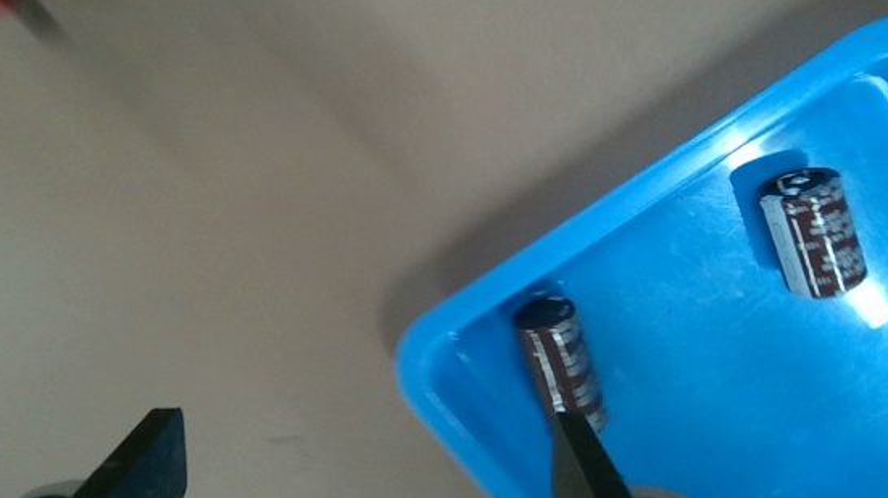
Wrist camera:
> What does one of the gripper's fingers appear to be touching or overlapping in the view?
A gripper finger appears to be touching or overlapping the lower end of a dark brown cylindrical part.
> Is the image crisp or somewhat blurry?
Somewhat blurry
> Is the tray at (452,363) beyond where the jaws end up after a 300 mm advance along their pointing direction? Format: JSON
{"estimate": false}
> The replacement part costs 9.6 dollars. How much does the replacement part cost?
The replacement part costs 9.6 dollars.
> Q: lateral offset of the tray at (452,363) from the end effector's fingertips. Answer in mm. Format: JSON Positive means right.
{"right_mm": 31}
> What's the distance between the gripper's fingertips and the capacitor at (564,363)? Answer in mm. Format: JSON
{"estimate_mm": 133}
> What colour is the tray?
Bright blue
